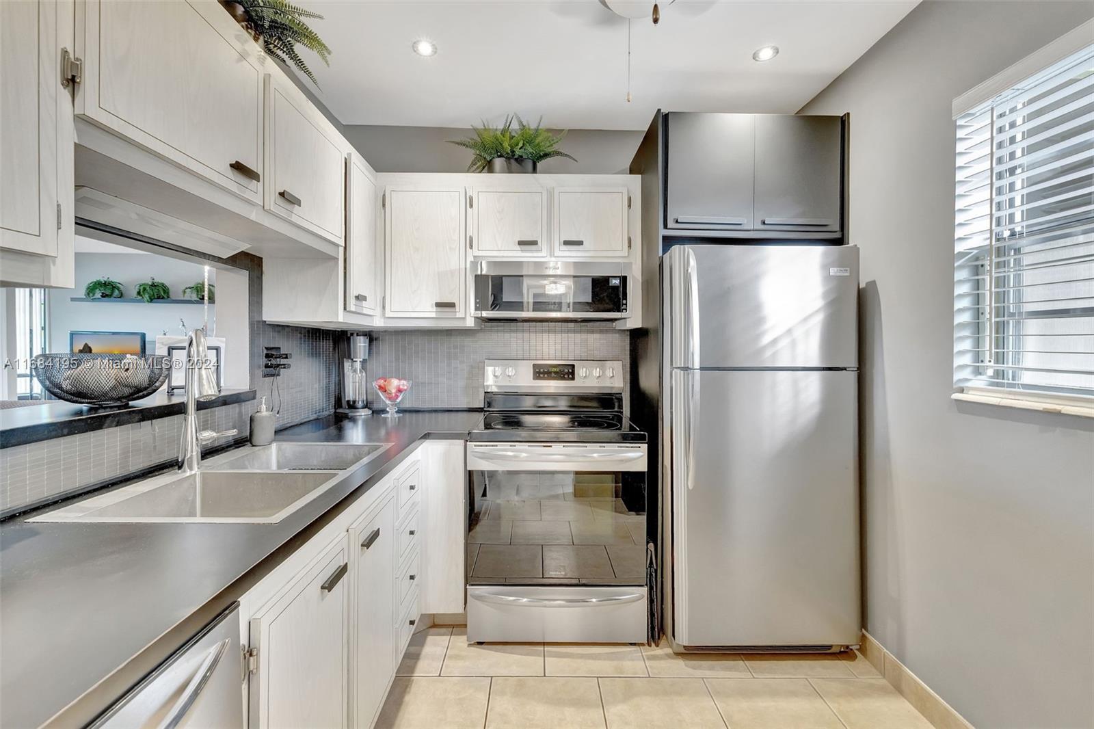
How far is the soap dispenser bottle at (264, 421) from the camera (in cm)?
184.3
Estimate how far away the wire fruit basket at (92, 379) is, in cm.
126.3
